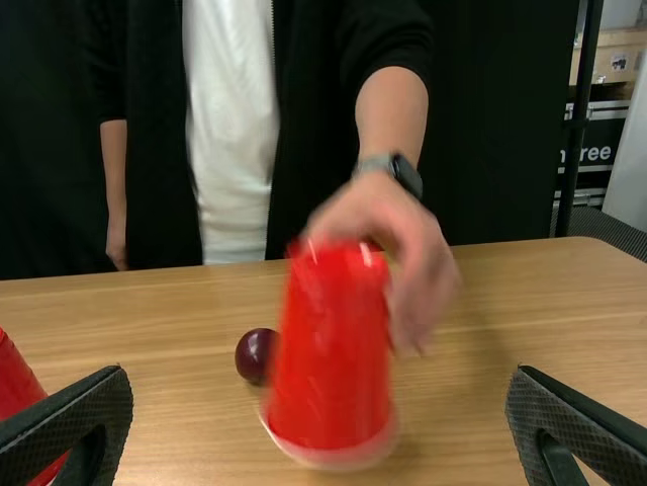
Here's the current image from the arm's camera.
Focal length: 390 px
What's the camera's distance to the spot at <157, 83>? In centimeters, please.
57
How far is the spot at <44, 366> from the spot at <455, 231>? In centimeters, please.
74
In terms of distance to the camera, which is greater: the spot at <407, 454> or the spot at <455, 231>?
spot at <455, 231>
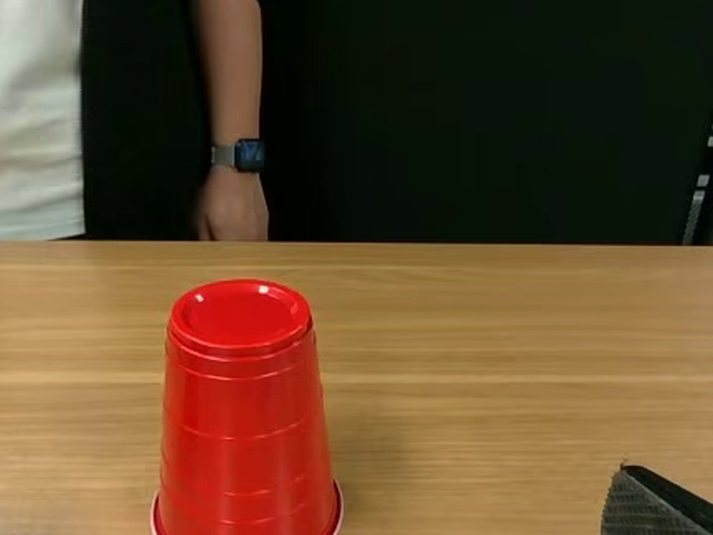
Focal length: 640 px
What's the camera's distance to the spot at <312, 75>? In centimeters, please.
76
How far is the spot at <596, 476> from the spot at <641, 127>? In centimeters, please.
58
In terms of distance to the camera, which is greater: the spot at <207, 426> or the spot at <515, 392>?
spot at <515, 392>
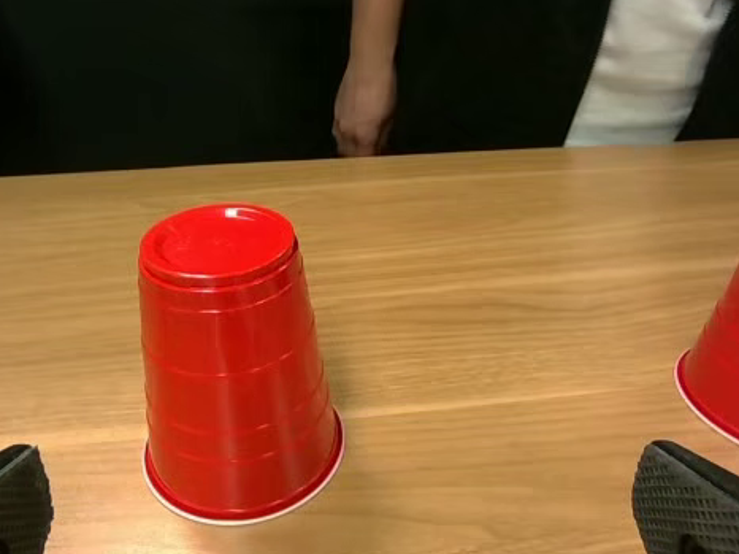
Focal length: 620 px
What's the camera's distance to the spot at <402, 384>? In centimeters, please.
34
How far is the spot at <402, 384> from the spot at <467, 508>? In centimeters, please.
8
In terms of distance to the camera, which is greater: the spot at <53, 400> or the spot at <467, 508>?
spot at <53, 400>
